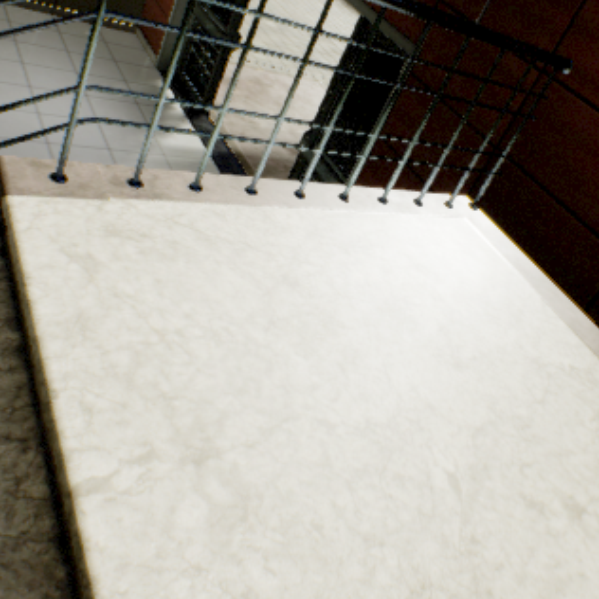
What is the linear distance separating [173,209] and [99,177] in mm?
283

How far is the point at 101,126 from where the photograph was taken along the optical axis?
602 centimetres

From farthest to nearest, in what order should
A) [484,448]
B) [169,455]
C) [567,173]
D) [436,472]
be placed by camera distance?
[567,173] → [484,448] → [436,472] → [169,455]

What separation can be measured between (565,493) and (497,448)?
254 mm

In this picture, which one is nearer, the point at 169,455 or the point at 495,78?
the point at 169,455

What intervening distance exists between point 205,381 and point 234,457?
0.79 ft

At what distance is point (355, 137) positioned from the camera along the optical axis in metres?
4.79

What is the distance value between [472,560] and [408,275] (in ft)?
3.98

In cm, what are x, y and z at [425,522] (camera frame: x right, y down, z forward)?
(35, 58, 169)

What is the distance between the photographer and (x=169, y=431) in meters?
1.64

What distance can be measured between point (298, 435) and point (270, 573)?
1.25 feet

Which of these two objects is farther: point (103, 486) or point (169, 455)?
point (169, 455)

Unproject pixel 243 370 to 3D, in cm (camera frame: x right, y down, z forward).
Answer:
(-15, 19, 187)

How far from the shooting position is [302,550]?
152 cm

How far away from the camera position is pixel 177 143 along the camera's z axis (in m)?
6.31

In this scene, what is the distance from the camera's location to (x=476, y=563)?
65.0 inches

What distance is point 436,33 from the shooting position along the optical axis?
3.63m

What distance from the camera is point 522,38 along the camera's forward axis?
3090 millimetres

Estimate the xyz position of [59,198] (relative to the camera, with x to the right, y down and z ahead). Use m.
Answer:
(-0.78, -0.35, 2.15)

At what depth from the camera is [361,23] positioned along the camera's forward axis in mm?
4629

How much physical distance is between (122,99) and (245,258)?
5.03 metres

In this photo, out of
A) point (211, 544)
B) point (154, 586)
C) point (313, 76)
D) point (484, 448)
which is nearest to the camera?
point (154, 586)

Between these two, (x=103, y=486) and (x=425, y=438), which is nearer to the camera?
(x=103, y=486)
